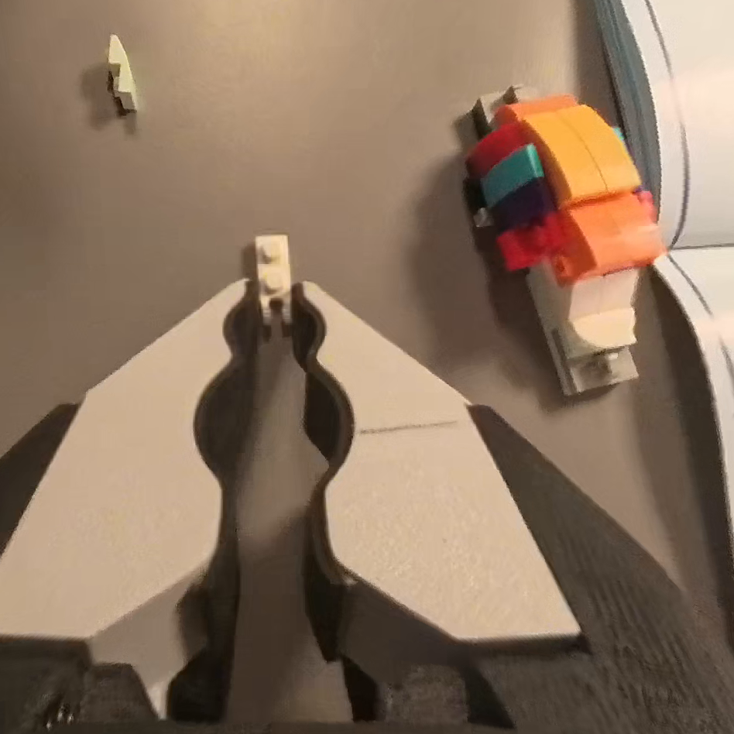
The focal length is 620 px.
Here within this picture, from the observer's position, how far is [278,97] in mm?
163

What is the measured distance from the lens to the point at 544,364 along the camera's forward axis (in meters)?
0.17

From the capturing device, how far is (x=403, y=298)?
161 millimetres

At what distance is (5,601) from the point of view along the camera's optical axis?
6.4cm

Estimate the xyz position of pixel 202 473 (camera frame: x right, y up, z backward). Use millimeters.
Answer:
(-23, -14, -82)

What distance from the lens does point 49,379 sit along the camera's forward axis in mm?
139

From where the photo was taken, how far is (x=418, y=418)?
9.6cm

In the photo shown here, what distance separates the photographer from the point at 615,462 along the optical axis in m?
0.16

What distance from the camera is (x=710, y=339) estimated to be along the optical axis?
0.16 m

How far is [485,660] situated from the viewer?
0.07m

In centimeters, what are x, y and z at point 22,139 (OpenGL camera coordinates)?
(-8.9, 5.8, -14.7)
